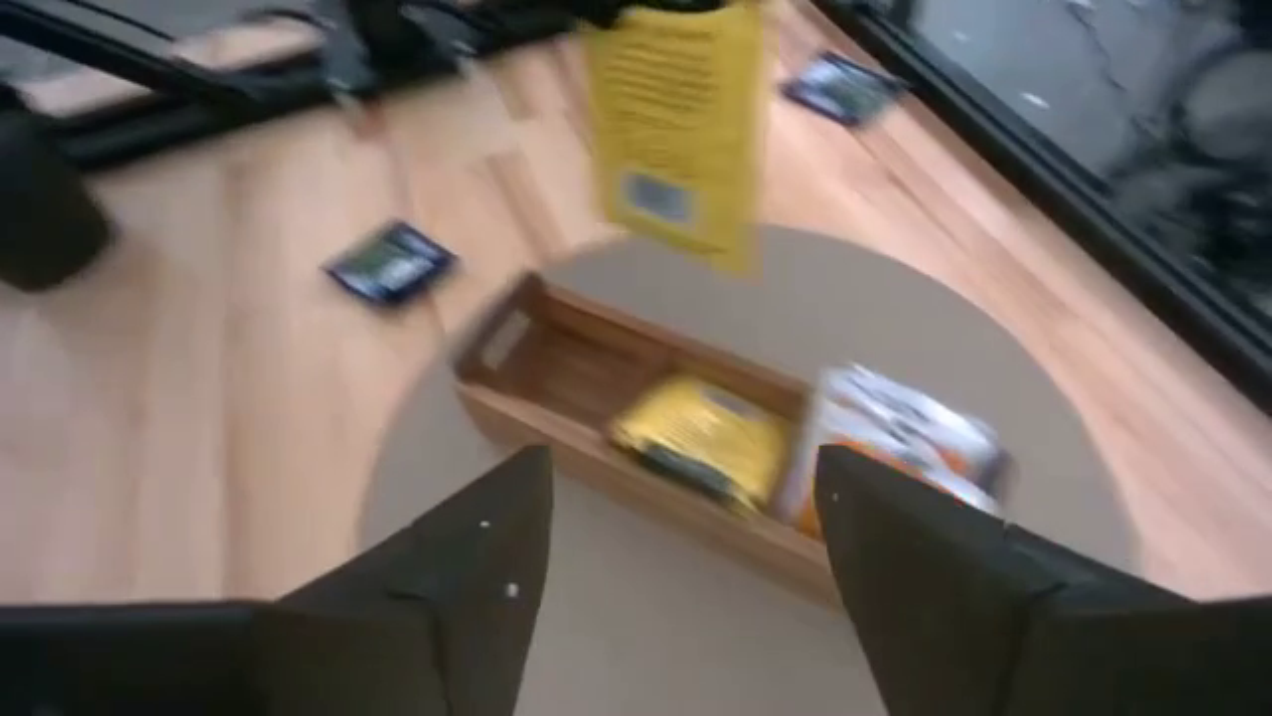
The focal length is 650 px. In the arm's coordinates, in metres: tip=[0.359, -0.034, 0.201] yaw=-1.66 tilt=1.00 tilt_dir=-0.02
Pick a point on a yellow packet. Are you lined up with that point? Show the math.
Yellow packet: at (672, 62)
Going straight down, the gripper lands at: (707, 689)
Error right in the image ≈ 0.002 m
Error up in the image ≈ 0.114 m
Image right, in the arm's axes = (cos(yaw), sin(yaw)) = (cos(-1.66), sin(-1.66)) = (-0.089, -0.996)
Image up, in the arm's axes = (-sin(yaw), cos(yaw)) = (0.996, -0.089)
Move = error right * image right + error up * image up = 0.002 * (-0.089, -0.996) + 0.114 * (0.996, -0.089) = (0.113, -0.012) m
New position = tip + move = (0.359, -0.034) + (0.113, -0.012) = (0.472, -0.046) m
Length of the move = sqrt(0.113^2 + (-0.012)^2) = 0.114 m
Lined up (within 0.02 m)? 0.114 >= 0.02, so no
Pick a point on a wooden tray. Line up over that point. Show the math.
Wooden tray: at (563, 358)
Going straight down, the gripper lands at: (707, 689)
Error right in the image ≈ -0.069 m
Error up in the image ≈ 0.169 m
Image right, in the arm's axes = (cos(yaw), sin(yaw)) = (cos(-1.66), sin(-1.66)) = (-0.089, -0.996)
Image up, in the arm's axes = (-sin(yaw), cos(yaw)) = (0.996, -0.089)
Move = error right * image right + error up * image up = -0.069 * (-0.089, -0.996) + 0.169 * (0.996, -0.089) = (0.174, 0.054) m
New position = tip + move = (0.359, -0.034) + (0.174, 0.054) = (0.533, 0.020) m
Length of the move = sqrt(0.174^2 + 0.054^2) = 0.182 m
Already lined up (within 0.02 m)? 0.182 >= 0.02, so no
